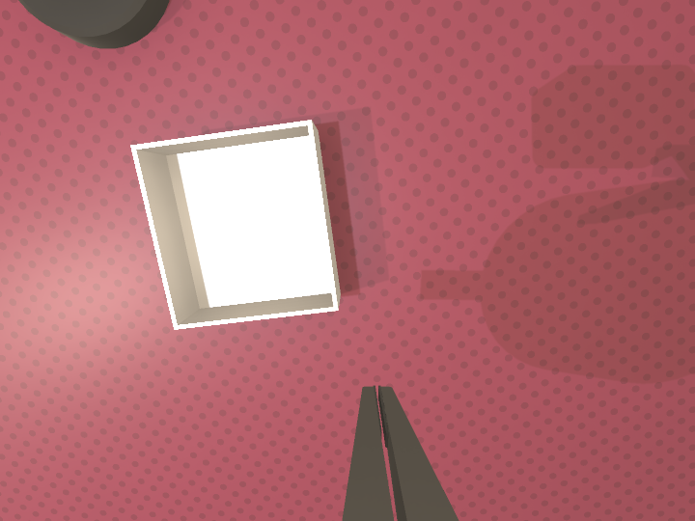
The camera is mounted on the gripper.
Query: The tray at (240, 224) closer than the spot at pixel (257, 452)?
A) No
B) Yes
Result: B)
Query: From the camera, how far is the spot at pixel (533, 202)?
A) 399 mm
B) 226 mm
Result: B)
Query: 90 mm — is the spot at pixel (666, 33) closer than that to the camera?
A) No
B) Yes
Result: A)
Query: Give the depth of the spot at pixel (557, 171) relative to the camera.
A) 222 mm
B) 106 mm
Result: A)
